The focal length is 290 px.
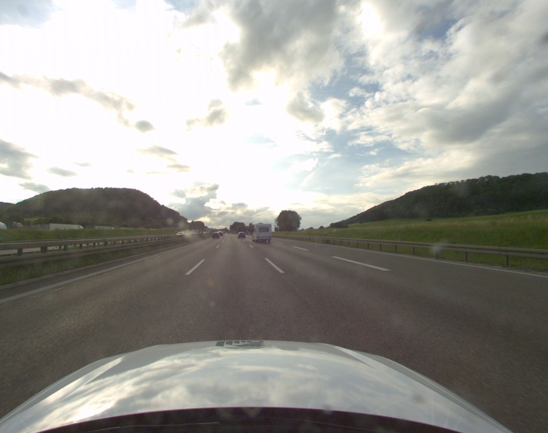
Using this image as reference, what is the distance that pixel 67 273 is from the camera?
10352mm

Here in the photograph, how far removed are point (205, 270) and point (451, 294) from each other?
787 cm

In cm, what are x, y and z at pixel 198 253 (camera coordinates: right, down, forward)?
(-546, 257, 2020)

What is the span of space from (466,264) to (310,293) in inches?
364

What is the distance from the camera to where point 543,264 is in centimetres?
1318

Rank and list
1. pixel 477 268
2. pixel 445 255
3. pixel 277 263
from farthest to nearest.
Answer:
pixel 445 255 > pixel 277 263 > pixel 477 268

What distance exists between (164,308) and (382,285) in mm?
5630

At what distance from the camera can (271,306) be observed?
231 inches

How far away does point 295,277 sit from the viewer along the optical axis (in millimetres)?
9453

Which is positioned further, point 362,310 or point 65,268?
point 65,268

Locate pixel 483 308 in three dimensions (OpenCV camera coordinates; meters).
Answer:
(3.78, 1.69, 5.93)

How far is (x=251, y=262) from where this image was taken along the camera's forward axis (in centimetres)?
1427

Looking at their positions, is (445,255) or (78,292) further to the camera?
(445,255)

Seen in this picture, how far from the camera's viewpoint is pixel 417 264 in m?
13.3

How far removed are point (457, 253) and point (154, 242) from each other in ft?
70.4

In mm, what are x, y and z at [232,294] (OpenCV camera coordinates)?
(-1025, 1838, 6835)

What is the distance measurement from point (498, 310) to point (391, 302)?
1716mm

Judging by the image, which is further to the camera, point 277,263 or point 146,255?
point 146,255

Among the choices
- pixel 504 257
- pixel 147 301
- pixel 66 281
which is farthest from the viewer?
pixel 504 257

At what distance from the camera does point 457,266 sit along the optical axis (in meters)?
12.3

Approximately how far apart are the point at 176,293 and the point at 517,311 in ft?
22.1

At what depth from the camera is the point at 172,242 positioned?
31.5m

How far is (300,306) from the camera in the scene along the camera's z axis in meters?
5.89
